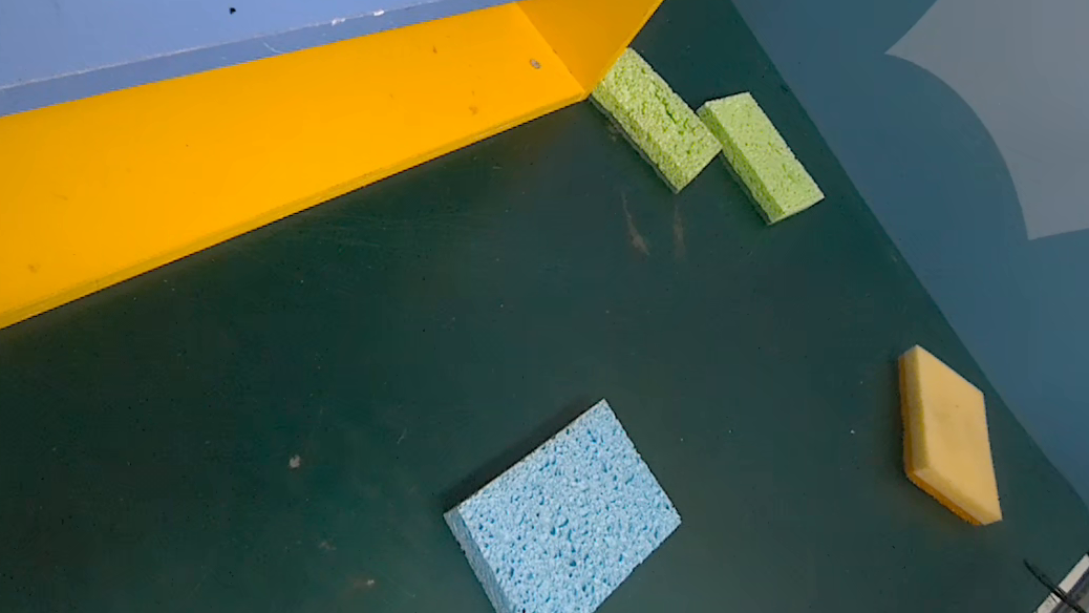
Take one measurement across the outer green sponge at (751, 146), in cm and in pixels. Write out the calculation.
Real span ≈ 11.3 cm
Endpoints: (717, 99), (799, 212)
Span in pixels = sqrt((799 - 717)^2 + (212 - 99)^2) = 140 px
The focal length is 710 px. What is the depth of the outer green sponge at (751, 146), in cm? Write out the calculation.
Distance = focal length * real span / span in pixels = 710 * 11.3 / 140 = 57.3 cm
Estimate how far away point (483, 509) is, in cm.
34.5
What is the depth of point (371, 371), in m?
0.372
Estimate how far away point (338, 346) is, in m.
0.371
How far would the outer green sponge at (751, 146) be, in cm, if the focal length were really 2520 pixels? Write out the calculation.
Distance = focal length * real span / span in pixels = 2520 * 11.3 / 140 = 203.4 cm
